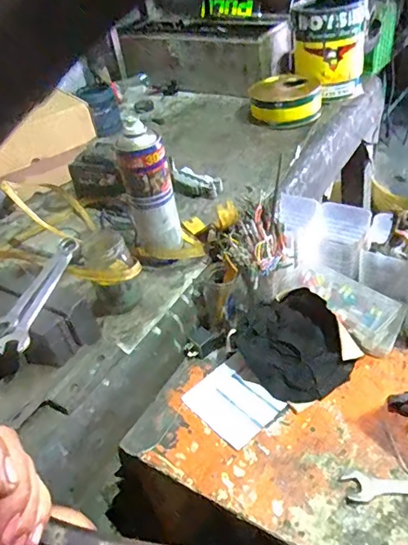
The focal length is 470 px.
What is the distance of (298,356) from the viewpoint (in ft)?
2.064

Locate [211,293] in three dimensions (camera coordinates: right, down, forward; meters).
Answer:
(0.011, 0.030, 0.672)

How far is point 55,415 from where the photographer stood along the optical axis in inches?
21.61

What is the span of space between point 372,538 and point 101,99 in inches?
39.51

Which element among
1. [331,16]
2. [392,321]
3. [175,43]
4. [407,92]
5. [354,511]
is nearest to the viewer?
[354,511]

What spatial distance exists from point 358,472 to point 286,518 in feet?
0.308

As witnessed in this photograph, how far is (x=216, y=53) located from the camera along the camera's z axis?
1211mm

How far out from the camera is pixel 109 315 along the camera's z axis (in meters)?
0.652

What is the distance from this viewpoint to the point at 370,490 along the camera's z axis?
0.500m

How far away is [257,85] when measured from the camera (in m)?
1.097

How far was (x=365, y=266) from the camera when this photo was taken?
2.240 feet

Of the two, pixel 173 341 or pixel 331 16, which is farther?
pixel 331 16

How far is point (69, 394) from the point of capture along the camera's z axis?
55.3 centimetres

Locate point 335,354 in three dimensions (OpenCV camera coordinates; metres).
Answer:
(0.174, 0.108, 0.615)

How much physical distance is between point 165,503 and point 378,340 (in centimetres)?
42.9

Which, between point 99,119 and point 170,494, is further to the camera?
point 99,119

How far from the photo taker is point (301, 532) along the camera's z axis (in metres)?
0.483

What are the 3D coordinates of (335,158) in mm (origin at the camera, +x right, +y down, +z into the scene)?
(291, -250, 1013)

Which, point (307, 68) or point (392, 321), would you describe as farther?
point (307, 68)

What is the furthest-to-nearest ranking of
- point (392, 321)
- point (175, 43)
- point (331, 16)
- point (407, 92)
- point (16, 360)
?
point (407, 92) > point (175, 43) > point (331, 16) > point (392, 321) > point (16, 360)

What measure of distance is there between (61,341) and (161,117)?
2.573ft

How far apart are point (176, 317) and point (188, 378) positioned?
85 mm

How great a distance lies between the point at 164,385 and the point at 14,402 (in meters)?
0.197
